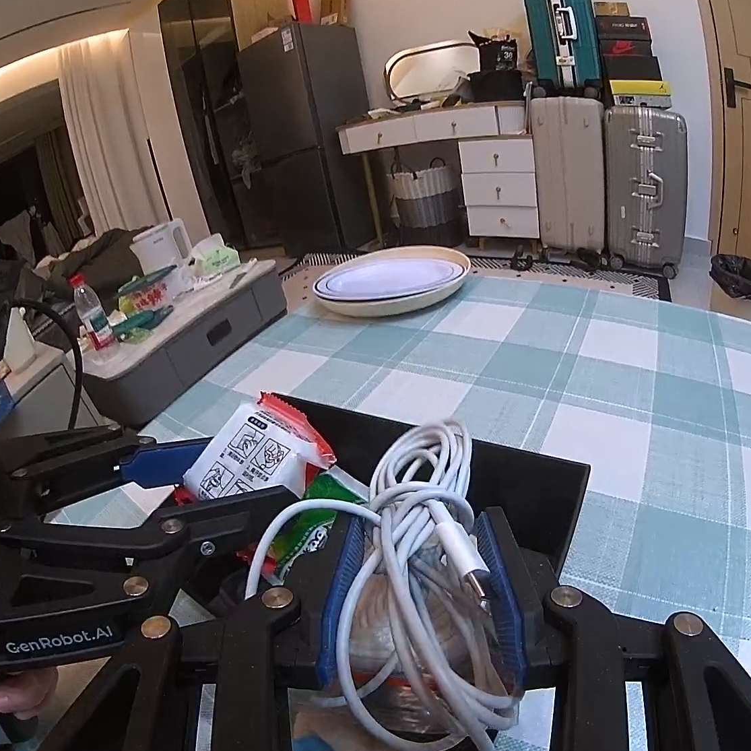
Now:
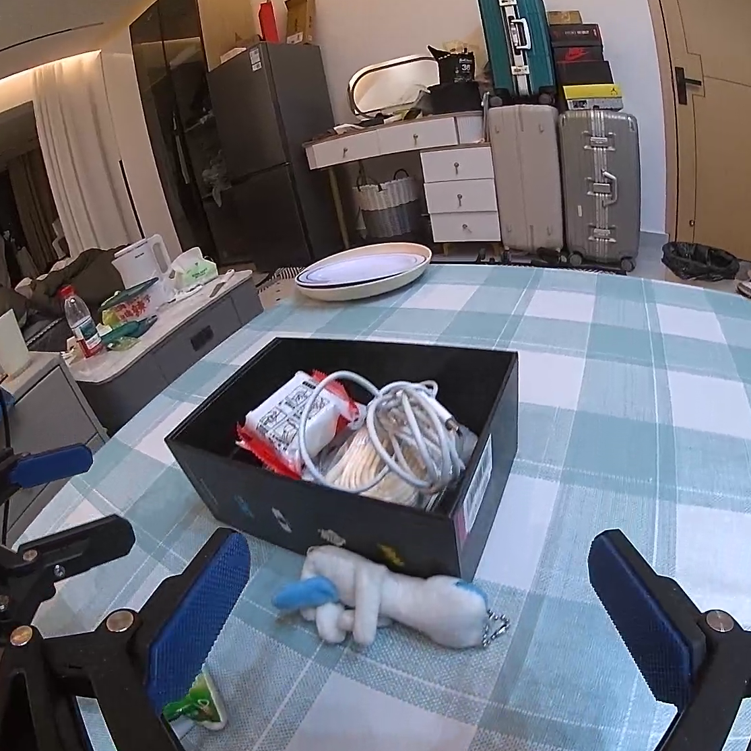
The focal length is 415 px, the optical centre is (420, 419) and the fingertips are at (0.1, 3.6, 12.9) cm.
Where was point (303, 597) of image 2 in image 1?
out of view
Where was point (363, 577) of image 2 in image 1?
out of view
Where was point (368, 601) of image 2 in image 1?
out of view
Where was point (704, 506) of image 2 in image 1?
out of view
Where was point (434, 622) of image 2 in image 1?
out of view
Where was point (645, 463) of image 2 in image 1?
[712, 584]
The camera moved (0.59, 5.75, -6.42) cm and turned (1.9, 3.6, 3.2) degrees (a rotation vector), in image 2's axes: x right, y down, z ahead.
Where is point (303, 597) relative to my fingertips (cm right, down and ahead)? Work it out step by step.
Match in image 1: out of view, so can't triangulate
Depth ≈ 17.3 cm
Right of the camera ≈ -5.4 cm
Down from the camera ≈ 8.2 cm
From the fingertips = (right, down, depth) - fingertips = (-5.4, 8.2, 17.3) - (0.1, 3.6, 12.9) = (-5.5, 4.6, 4.4) cm
Between the fingers? no
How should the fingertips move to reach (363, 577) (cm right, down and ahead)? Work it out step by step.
Match in image 1: out of view, so can't triangulate
Depth ≈ 17.0 cm
Right of the camera ≈ -2.5 cm
Down from the camera ≈ 6.9 cm
From the fingertips = (right, down, depth) - fingertips = (-2.5, 6.9, 17.0) - (0.1, 3.6, 12.9) = (-2.6, 3.3, 4.1) cm
Between the fingers? no
